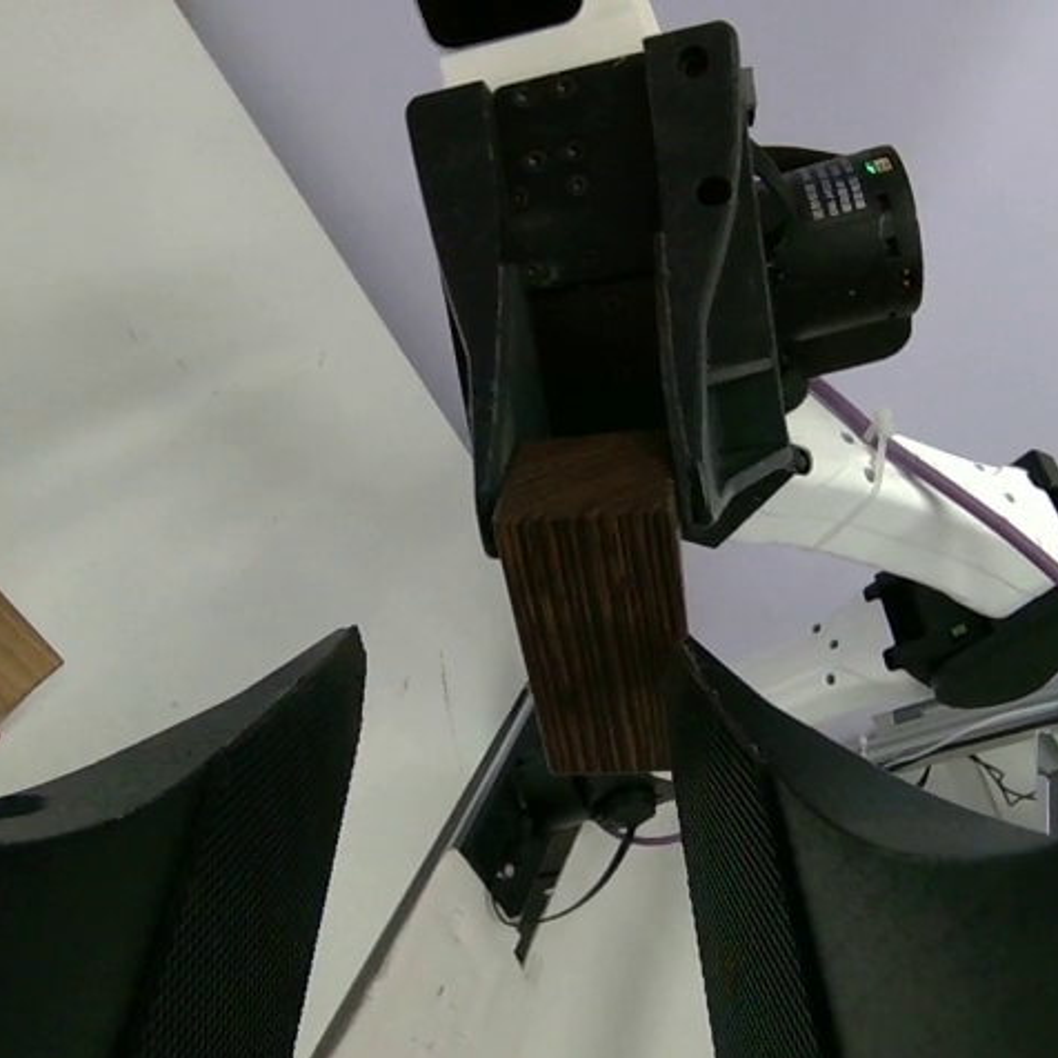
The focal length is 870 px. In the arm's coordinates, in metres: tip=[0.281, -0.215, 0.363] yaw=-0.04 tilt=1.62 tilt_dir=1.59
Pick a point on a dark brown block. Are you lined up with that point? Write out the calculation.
Dark brown block: pixel (587, 527)
Going straight down, the gripper lands: left of the picture
Offset right in the picture ≈ -0.005 m (as if seen from straight overhead; perspective puts the point's pixel right of the landing spot)
Offset up in the picture ≈ 0.011 m
Picture right, in the arm's axes = (cos(yaw), sin(yaw)) = (cos(-0.04), sin(-0.04)) = (0.999, -0.040)
Picture up, in the arm's axes = (-sin(yaw), cos(yaw)) = (0.040, 0.999)
Move = offset right * picture right + offset up * picture up = -0.005 * (0.999, -0.040) + 0.011 * (0.040, 0.999) = (-0.005, 0.011) m
Goal = tip + move = (0.281, -0.215) + (-0.005, 0.011) = (0.276, -0.204) m
Distance to move = sqrt((-0.005)^2 + 0.011^2) = 0.012 m
Lined up (within 0.02 m)? 0.012 < 0.02, so yes
